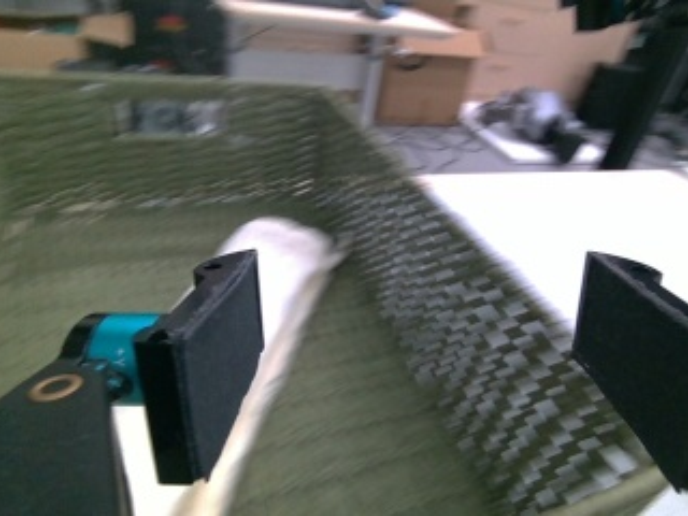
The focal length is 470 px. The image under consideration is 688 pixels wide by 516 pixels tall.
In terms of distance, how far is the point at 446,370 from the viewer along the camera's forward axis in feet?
0.897

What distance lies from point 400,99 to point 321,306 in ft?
7.688

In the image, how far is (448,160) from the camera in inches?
90.95

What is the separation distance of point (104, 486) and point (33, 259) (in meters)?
0.369

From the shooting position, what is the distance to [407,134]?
2.515m

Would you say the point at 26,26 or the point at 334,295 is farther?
the point at 26,26

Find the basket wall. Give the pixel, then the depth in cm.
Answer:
(435, 282), 27.7 cm

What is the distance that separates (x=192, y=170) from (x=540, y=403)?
0.341 metres

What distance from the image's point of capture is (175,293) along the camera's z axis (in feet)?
1.130

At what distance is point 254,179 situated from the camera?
44.4cm

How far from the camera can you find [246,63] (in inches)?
72.54

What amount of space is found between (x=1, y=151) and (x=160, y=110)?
0.118m

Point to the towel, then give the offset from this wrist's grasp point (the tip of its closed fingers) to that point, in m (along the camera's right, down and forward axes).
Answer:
(274,252), offset (-0.069, -0.012, 0.245)

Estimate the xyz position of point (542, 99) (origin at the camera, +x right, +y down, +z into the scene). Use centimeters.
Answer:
(112.0, -88.9, 254.8)

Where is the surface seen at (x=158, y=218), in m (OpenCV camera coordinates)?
(-0.161, -0.035, 0.416)

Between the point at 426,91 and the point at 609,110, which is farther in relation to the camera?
the point at 609,110

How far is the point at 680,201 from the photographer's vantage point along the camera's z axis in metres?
0.643

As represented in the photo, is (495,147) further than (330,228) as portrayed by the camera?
Yes

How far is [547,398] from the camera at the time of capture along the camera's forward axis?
202 millimetres
